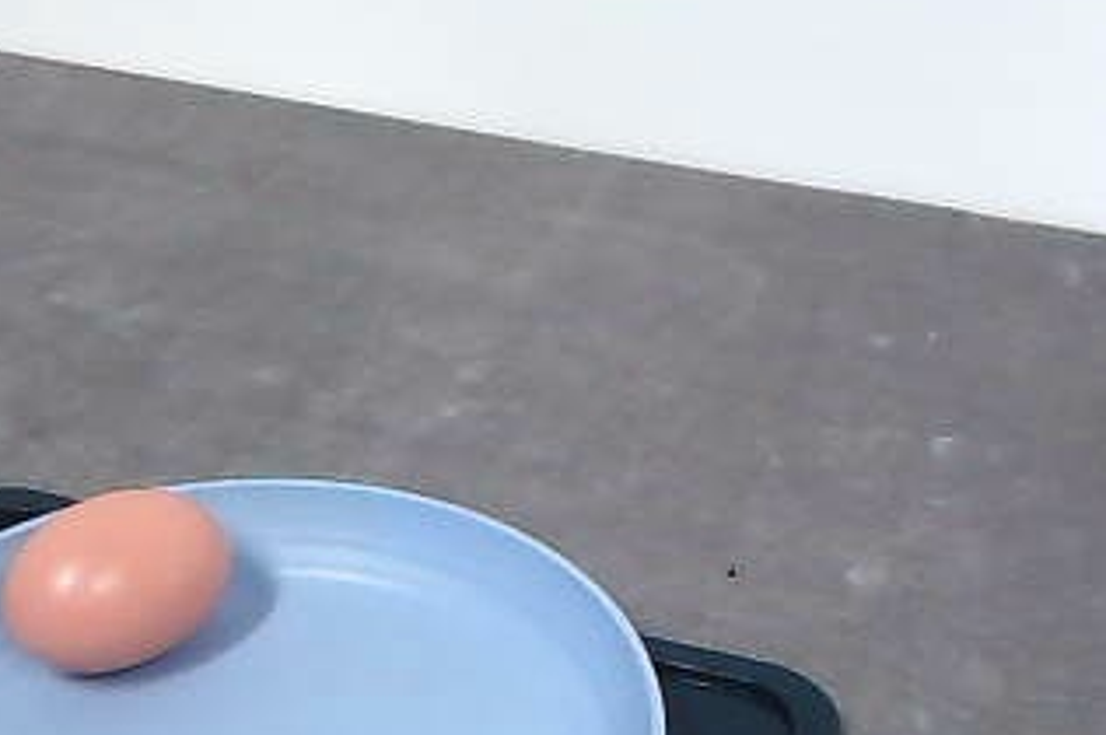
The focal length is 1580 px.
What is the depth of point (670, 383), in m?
0.563
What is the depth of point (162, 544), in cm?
39.4
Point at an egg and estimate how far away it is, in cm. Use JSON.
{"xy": [127, 568], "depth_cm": 38.6}
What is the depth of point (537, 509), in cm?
49.5
